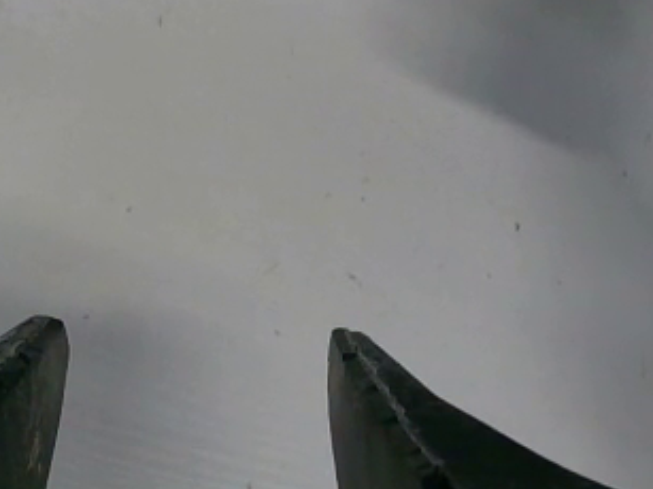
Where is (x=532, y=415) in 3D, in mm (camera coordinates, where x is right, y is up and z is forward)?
(80, -67, 338)

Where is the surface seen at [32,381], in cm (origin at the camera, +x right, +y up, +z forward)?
(-4.5, -2.1, 12.4)

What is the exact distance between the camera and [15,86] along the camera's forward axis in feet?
0.720

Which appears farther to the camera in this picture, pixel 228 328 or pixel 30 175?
pixel 228 328

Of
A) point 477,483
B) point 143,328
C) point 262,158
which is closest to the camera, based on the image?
point 477,483

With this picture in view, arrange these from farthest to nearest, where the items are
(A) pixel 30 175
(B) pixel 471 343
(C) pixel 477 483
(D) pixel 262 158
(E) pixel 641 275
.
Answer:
(E) pixel 641 275 > (B) pixel 471 343 > (D) pixel 262 158 > (A) pixel 30 175 > (C) pixel 477 483

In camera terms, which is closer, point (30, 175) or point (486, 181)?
point (30, 175)

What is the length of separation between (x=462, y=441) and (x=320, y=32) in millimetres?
202

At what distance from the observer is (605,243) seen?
35.7cm

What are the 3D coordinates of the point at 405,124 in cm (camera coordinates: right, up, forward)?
(2.6, 4.2, 29.6)

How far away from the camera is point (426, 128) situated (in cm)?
30.1

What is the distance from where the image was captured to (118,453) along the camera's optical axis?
24.1cm

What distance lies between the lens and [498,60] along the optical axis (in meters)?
0.319

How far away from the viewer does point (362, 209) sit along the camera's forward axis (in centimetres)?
28.7

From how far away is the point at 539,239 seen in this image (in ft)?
1.101

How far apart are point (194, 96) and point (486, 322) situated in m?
0.143

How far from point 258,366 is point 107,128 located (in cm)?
8.9

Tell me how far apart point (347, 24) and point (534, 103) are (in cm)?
9.0

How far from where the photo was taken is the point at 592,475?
360mm

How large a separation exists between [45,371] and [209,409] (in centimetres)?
12.9

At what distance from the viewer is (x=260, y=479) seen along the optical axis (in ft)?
0.885

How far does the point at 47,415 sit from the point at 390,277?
0.174 meters
